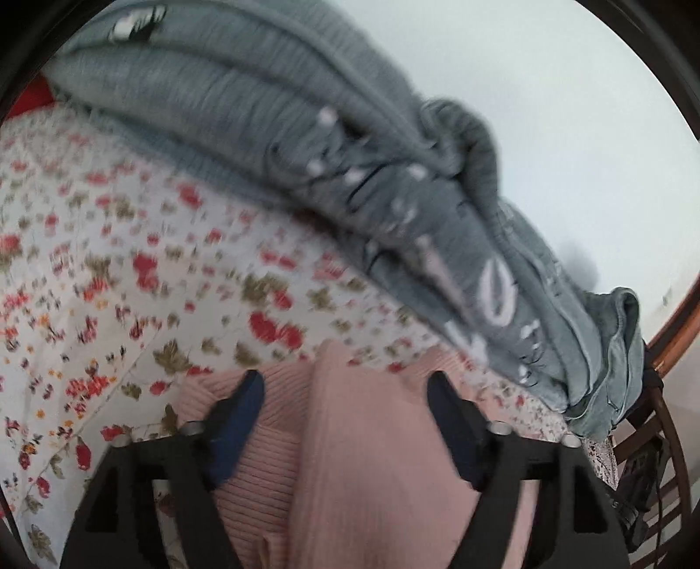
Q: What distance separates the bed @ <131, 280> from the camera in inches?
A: About 4.8 in.
